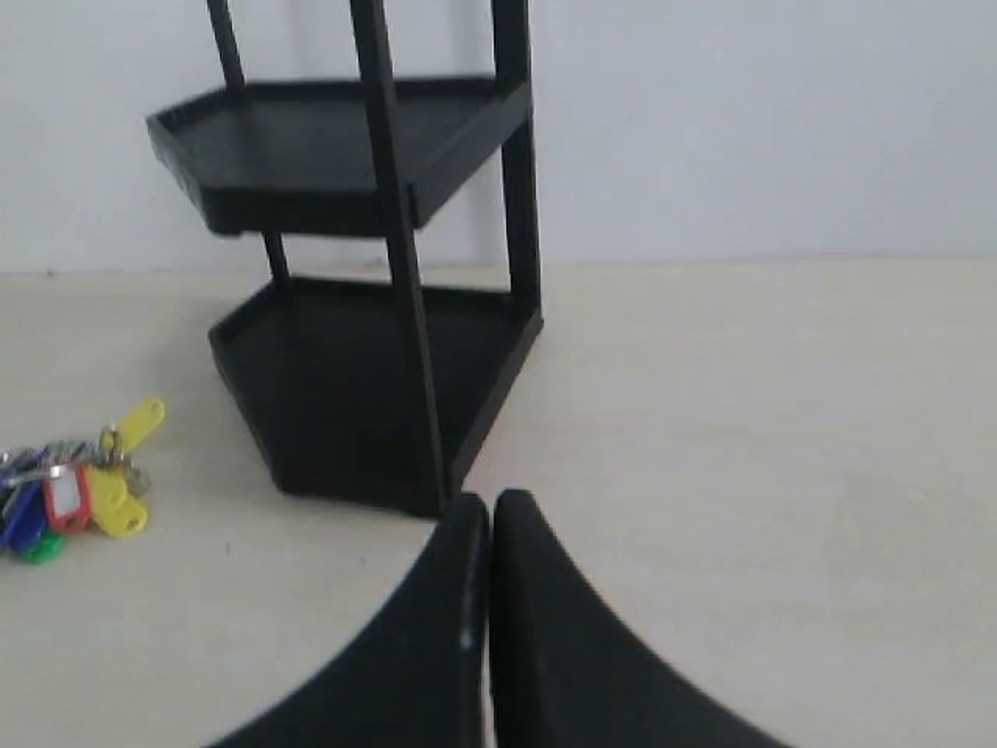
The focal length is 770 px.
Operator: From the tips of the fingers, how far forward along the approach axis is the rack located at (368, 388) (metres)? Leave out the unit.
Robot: 0.375
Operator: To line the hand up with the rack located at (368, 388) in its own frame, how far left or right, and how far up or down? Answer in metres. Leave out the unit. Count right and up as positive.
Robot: [-0.082, -0.139]
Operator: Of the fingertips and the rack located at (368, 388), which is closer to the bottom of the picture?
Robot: the fingertips
